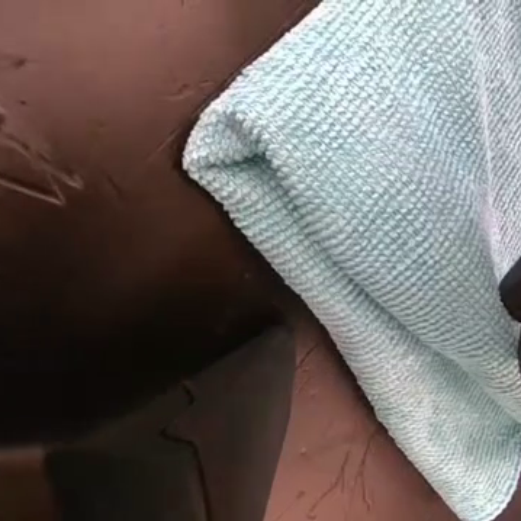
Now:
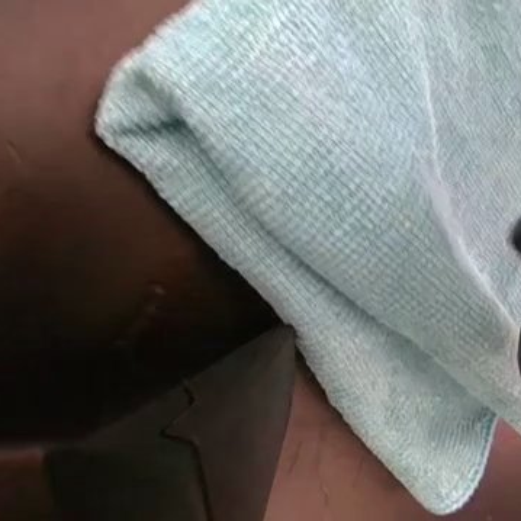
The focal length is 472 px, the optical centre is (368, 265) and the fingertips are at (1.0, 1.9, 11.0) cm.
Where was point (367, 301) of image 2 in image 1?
[419, 328]
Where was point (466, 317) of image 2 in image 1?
[505, 342]
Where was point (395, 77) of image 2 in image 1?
[458, 114]
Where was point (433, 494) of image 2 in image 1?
[469, 506]
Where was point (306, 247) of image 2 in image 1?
[370, 279]
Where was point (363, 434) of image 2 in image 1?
[407, 449]
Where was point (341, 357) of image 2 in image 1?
[392, 378]
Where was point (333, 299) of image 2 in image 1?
[387, 325]
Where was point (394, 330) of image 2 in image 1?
[439, 352]
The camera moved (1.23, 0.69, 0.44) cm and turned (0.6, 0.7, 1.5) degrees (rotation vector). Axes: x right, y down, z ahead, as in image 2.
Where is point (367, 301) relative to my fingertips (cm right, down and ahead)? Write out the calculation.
Same point in image 1: (419, 328)
Lens distortion: small
Without the rotation = (419, 328) rotated by (-0.6, -0.7, -1.5) degrees = (415, 332)
Shift in x = 415 − 367 = 48 px
Pixels from centre = 415 − 368 = 47 px
Depth = (focal length × move right − pixels from centre × move ahead) ÷ shift = (472 × 1.23 − 47 × 0.44) ÷ 48 = (580.56 − 20.68) ÷ 48 = 559.88 ÷ 48 = 11.7 cm
Right of the camera = (x − centre x) × depth ÷ focal length = (367 − 368) × 11.7 ÷ 472 = 0.0 cm
Down from the camera = (y − centre y) × depth ÷ focal length = (301 − 265) × 11.7 ÷ 472 = 0.9 cm
From the fingertips = (right, down, depth) − fingertips = (0.0, 0.9, 11.7) − (1.0, 1.9, 11.0) = (-1.0, -1.0, 0.7) cm
Is that point where the fingertips would close? maybe
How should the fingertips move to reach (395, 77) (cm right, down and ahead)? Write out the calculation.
Same point in image 1: (458, 114)
Lens distortion: small
Without the rotation = (458, 114) rotated by (-0.6, -0.7, -1.5) degrees = (448, 118)
Shift in x = 448 − 395 = 53 px
Pixels from centre = 448 − 368 = 80 px
Depth = (focal length × move right − pixels from centre × move ahead) ÷ shift = (472 × 1.23 − 80 × 0.44) ÷ 53 = (580.56 − 35.2) ÷ 53 = 545.36 ÷ 53 = 10.3 cm
Right of the camera = (x − centre x) × depth ÷ focal length = (395 − 368) × 10.3 ÷ 472 = 0.6 cm
Down from the camera = (y − centre y) × depth ÷ focal length = (77 − 265) × 10.3 ÷ 472 = -4.1 cm
From the fingertips = (right, down, depth) − fingertips = (0.6, -4.1, 10.3) − (1.0, 1.9, 11.0) = (-0.4, -6.0, -0.7) cm
Is that point where the fingertips would close? no
